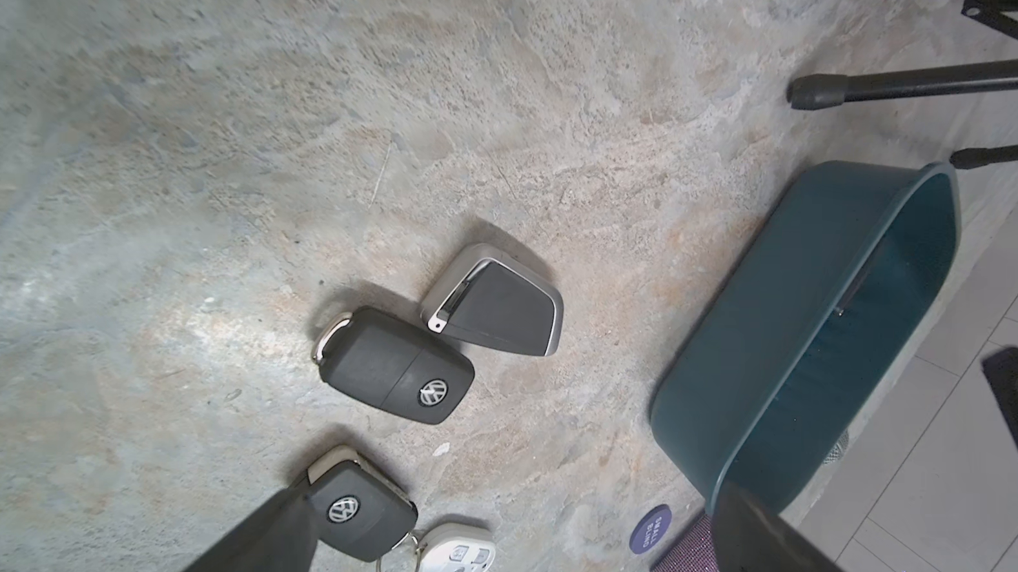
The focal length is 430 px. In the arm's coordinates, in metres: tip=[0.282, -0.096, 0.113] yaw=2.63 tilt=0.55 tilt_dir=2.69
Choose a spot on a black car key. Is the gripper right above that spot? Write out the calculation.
Black car key: pixel (388, 362)
Spot straight below the gripper: (389, 304)
Offset right in the image ≈ -0.005 m
Offset up in the image ≈ -0.019 m
Image right, in the arm's axes = (cos(yaw), sin(yaw)) = (cos(2.63), sin(2.63)) = (-0.872, 0.490)
Image up, in the arm's axes = (-sin(yaw), cos(yaw)) = (-0.490, -0.872)
Move = offset right × image right + offset up × image up = -0.005 × (-0.872, 0.490) + (-0.019) × (-0.490, -0.872) = (0.014, 0.014) m
Target = tip + move = (0.282, -0.096) + (0.014, 0.014) = (0.296, -0.082) m
Length of the move = √(0.014² + 0.014²) = 0.01980 m
Lined up (within 0.02 m)? 0.01980 < 0.02, so yes
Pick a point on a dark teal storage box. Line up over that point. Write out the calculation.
Dark teal storage box: pixel (827, 295)
Spot straight below the gripper: (389, 304)
Offset right in the image ≈ 0.217 m
Offset up in the image ≈ -0.032 m, after correcting for the viewing angle (in raw pixels, the point is above the landing spot)
Image right, in the arm's axes = (cos(yaw), sin(yaw)) = (cos(2.63), sin(2.63)) = (-0.872, 0.490)
Image up, in the arm's axes = (-sin(yaw), cos(yaw)) = (-0.490, -0.872)
Move = offset right × image right + offset up × image up = 0.217 × (-0.872, 0.490) + (-0.032) × (-0.490, -0.872) = (-0.174, 0.134) m
Target = tip + move = (0.282, -0.096) + (-0.174, 0.134) = (0.108, 0.038) m
Length of the move = √((-0.174)² + 0.134²) = 0.220 m
Already lined up (within 0.02 m)? 0.220 ≥ 0.02, so no
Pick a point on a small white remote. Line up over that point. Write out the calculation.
Small white remote: pixel (457, 558)
Spot straight below the gripper: (389, 304)
Offset right in the image ≈ 0.017 m
Offset up in the image ≈ -0.157 m
Image right, in the arm's axes = (cos(yaw), sin(yaw)) = (cos(2.63), sin(2.63)) = (-0.872, 0.490)
Image up, in the arm's axes = (-sin(yaw), cos(yaw)) = (-0.490, -0.872)
Move = offset right × image right + offset up × image up = 0.017 × (-0.872, 0.490) + (-0.157) × (-0.490, -0.872) = (0.062, 0.145) m
Target = tip + move = (0.282, -0.096) + (0.062, 0.145) = (0.344, 0.049) m
Length of the move = √(0.062² + 0.145²) = 0.158 m
Already lined up (within 0.02 m)? 0.158 ≥ 0.02, so no
